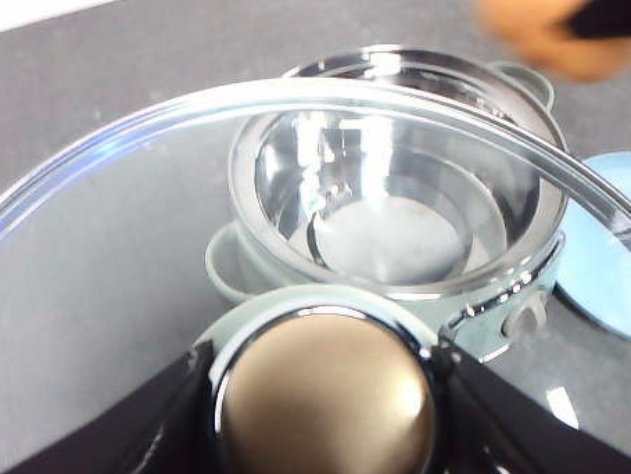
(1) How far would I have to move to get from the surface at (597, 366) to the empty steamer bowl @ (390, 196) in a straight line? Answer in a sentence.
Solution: The estimated distance from the empty steamer bowl @ (390, 196) to the surface at (597, 366) is 21.0 cm.
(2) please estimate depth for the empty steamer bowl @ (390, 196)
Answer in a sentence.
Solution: Relative to the camera, the empty steamer bowl @ (390, 196) sits at a depth of 53.8 cm.
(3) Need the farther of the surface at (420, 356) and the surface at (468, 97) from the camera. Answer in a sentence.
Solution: For the surface at (420, 356) versus the surface at (468, 97), the deeper object is the surface at (468, 97).
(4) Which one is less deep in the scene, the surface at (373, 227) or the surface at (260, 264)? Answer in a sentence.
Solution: The nearer to the camera, of the surface at (373, 227) and the surface at (260, 264), is the surface at (260, 264).
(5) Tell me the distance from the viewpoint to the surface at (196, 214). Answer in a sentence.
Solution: The camera depth at the surface at (196, 214) is 59.3 cm.
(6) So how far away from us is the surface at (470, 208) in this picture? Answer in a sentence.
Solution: The surface at (470, 208) sits 50.8 cm from the camera.
